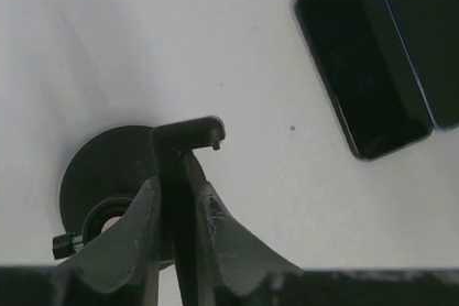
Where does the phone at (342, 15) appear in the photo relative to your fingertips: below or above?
above
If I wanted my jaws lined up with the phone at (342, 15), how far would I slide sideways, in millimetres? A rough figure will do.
132 mm right
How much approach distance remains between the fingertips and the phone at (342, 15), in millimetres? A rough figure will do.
212 mm
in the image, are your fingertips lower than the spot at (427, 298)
no
